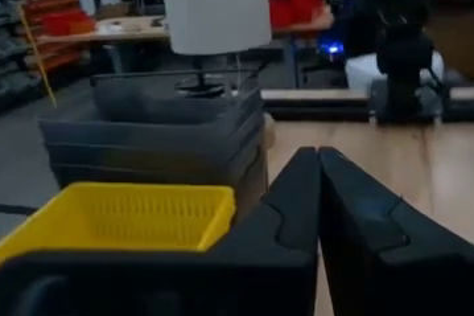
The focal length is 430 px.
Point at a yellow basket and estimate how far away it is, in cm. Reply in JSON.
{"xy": [131, 217], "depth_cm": 39.6}
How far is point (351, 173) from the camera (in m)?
0.088
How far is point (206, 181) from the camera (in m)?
0.389
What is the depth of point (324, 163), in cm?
9.5
